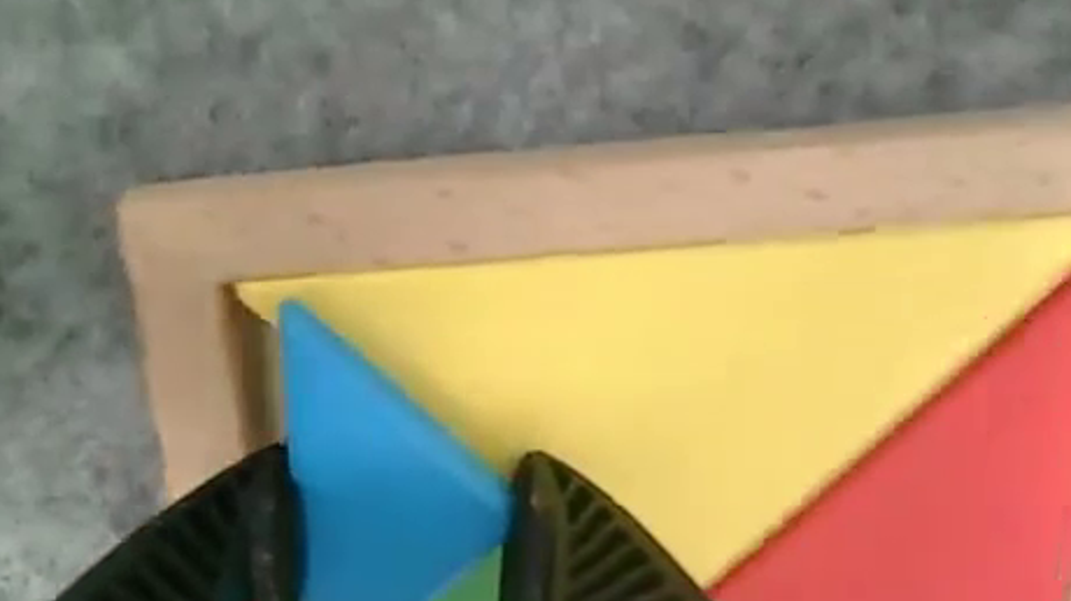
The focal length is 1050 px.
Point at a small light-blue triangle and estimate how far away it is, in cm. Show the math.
Pixel: (357, 425)
Edge pixels: (296, 500), (503, 484)
Apparent size = sqrt((503 - 296)^2 + (500 - 484)^2) = 208 px
Actual size: about 2.3 cm
Depth = focal length * actual size / apparent size = 1050 * 2.3 / 208 = 11.6 cm
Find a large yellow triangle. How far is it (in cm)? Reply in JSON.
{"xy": [694, 355], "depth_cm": 12.0}
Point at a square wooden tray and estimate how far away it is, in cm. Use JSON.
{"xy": [178, 322], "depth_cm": 11.9}
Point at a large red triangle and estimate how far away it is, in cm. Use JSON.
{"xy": [974, 555], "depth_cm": 13.1}
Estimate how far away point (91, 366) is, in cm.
12.5
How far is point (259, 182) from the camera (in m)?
0.114
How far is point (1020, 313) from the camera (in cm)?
11.8
